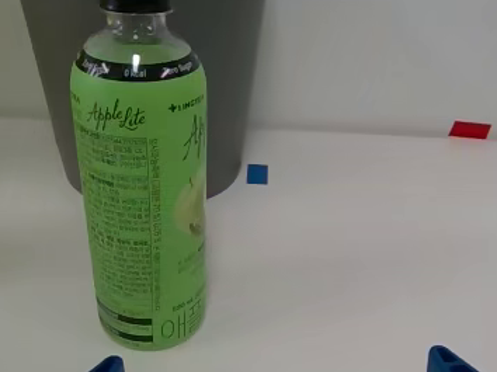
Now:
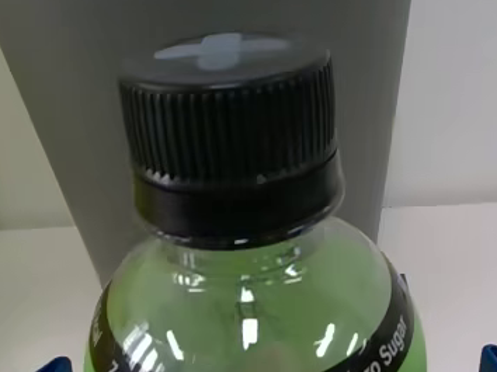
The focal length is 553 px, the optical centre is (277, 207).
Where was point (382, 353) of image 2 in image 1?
[179, 66]
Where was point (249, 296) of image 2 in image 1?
[135, 37]
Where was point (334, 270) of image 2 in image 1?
[167, 38]
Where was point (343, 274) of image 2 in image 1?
[170, 40]
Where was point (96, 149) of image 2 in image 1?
[73, 32]
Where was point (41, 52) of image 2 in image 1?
out of view
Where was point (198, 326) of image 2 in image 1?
[117, 45]
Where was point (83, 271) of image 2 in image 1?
[45, 146]
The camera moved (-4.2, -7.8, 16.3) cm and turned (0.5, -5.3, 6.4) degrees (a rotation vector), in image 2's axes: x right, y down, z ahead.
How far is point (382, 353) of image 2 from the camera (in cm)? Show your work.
In image 1: (179, 66)
Lens distortion: small
Without the rotation = (179, 66) rotated by (-0.5, 5.3, -6.4) degrees = (217, 82)
Disparity in y = 82 - 353 = -271 px
Pixels from centre = 82 - 207 = -125 px
Depth = (focal length * move down - pixels from centre * move ahead) / disparity = (553 * (-7.8) - (-125) * 16.3) / (-271) = (-4313.4 - (-2037.5)) / (-271) = -2275.9 / (-271) = 8.4 cm
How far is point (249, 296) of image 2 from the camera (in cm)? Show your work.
In image 1: (135, 37)
Lens distortion: small
Without the rotation = (135, 37) rotated by (-0.5, 5.3, -6.4) degrees = (171, 59)
Disparity in y = 59 - 296 = -237 px
Pixels from centre = 59 - 207 = -148 px
Depth = (focal length * move down - pixels from centre * move ahead) / disparity = (553 * (-7.8) - (-148) * 16.3) / (-237) = (-4313.4 - (-2412.4)) / (-237) = -1901 / (-237) = 8.0 cm
